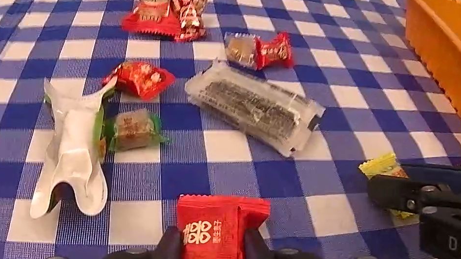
**Question:** Quick one: depth of the white packet at x=279, y=116, in metres?
**Answer:** Roughly 0.226 metres

**Question:** The white packet at x=279, y=116 length, in metres?
**Answer:** Roughly 0.084 metres

